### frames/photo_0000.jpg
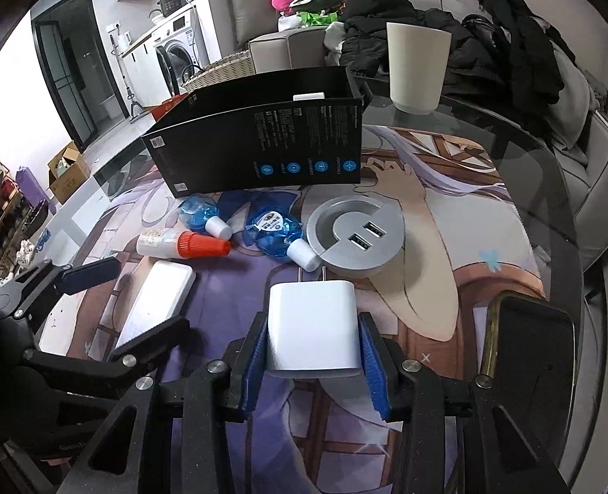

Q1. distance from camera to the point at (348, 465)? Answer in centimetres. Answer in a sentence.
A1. The distance between the lens and the point at (348, 465) is 8.2 cm.

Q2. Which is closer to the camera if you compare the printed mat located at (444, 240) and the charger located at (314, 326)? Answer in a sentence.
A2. Of the two, the printed mat located at (444, 240) and the charger located at (314, 326), the one nearest the camera is the charger.

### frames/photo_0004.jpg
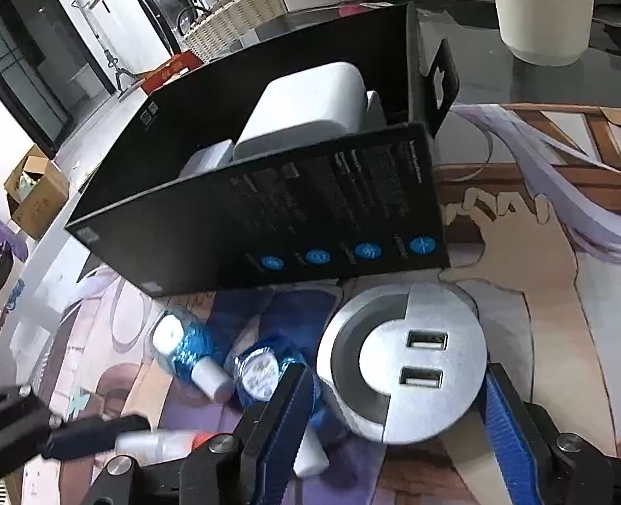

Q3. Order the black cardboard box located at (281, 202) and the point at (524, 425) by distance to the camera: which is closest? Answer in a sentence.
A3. Of the black cardboard box located at (281, 202) and the point at (524, 425), the lower depth value goes to the point at (524, 425).

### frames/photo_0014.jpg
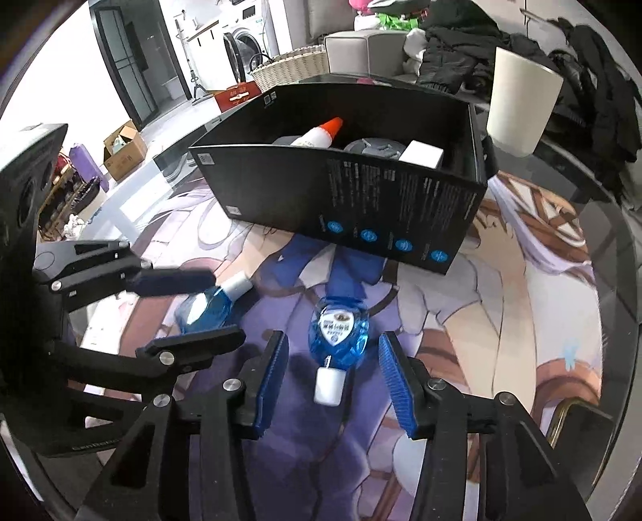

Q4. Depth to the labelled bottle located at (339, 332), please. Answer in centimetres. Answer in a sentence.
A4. Along the camera's viewing axis, the labelled bottle located at (339, 332) is 11.7 cm out.

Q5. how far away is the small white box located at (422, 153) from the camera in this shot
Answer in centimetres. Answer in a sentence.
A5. Seen from the camera, the small white box located at (422, 153) lies at a depth of 13.6 cm.

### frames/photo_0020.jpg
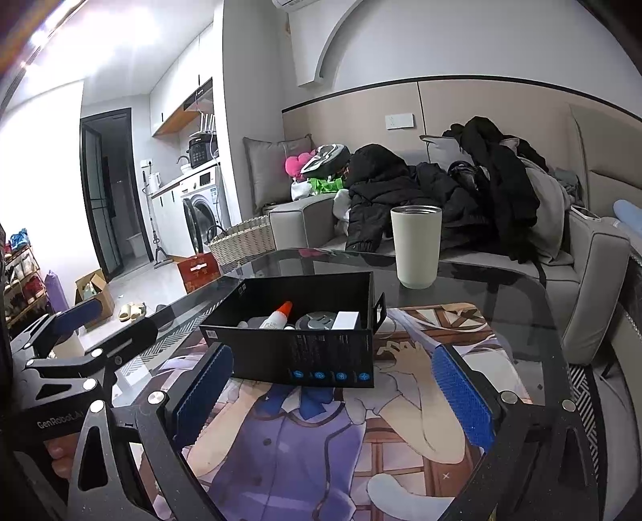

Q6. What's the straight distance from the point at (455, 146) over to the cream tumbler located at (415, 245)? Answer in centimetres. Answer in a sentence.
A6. Between the point at (455, 146) and the cream tumbler located at (415, 245), the distance is 83.2 cm.

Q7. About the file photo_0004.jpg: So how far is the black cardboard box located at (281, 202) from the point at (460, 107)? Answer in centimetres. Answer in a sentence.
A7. Between the black cardboard box located at (281, 202) and the point at (460, 107), the distance is 14.4 cm.

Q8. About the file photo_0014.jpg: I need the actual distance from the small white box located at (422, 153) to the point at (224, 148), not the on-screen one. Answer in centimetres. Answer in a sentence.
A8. The direct distance between the small white box located at (422, 153) and the point at (224, 148) works out to 12.2 cm.

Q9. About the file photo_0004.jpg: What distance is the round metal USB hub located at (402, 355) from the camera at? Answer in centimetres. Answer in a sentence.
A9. As far as I can tell, the round metal USB hub located at (402, 355) is 11.4 cm from the camera.

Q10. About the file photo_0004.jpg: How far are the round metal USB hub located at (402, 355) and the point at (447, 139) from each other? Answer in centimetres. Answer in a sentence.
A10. Taking depth into account, the round metal USB hub located at (402, 355) and the point at (447, 139) are 13.2 cm apart.

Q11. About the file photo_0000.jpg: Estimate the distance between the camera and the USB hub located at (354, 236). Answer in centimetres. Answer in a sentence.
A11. The z-distance from the camera to the USB hub located at (354, 236) is 14.2 cm.

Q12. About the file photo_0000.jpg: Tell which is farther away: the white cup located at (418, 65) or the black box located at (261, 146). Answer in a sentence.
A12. Depth comparison of the white cup located at (418, 65) and the black box located at (261, 146): the farther is the white cup.

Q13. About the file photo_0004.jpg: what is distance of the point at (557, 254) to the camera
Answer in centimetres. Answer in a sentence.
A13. As far as I can tell, the point at (557, 254) is 12.8 cm from the camera.

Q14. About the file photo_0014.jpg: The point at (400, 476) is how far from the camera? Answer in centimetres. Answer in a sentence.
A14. Along the camera's viewing axis, the point at (400, 476) is 9.1 cm out.

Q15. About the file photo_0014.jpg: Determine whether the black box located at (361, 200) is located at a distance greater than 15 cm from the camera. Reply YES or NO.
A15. NO.

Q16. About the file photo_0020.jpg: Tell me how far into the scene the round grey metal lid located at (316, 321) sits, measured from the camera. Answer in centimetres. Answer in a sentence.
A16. The round grey metal lid located at (316, 321) lies at roughly 30.7 cm from the camera.

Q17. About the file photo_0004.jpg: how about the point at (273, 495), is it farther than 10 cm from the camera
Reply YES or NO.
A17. NO.

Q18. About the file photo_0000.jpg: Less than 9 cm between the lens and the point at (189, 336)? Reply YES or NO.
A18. NO.

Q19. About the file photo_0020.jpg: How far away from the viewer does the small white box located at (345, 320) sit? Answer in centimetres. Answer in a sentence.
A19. The small white box located at (345, 320) has a depth from the camera of 25.7 cm.

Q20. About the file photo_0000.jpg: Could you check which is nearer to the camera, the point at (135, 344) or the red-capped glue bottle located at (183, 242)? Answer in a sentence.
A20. Of the point at (135, 344) and the red-capped glue bottle located at (183, 242), the one in front from the camera's view is the point at (135, 344).

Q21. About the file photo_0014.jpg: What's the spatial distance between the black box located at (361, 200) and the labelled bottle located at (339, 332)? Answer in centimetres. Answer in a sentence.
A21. The distance from the black box located at (361, 200) to the labelled bottle located at (339, 332) is 6.7 cm.

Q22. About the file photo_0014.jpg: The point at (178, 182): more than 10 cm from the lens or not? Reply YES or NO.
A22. YES.

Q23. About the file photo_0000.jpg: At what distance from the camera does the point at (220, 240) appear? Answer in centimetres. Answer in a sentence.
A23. The camera is separated from the point at (220, 240) by 15.4 cm.

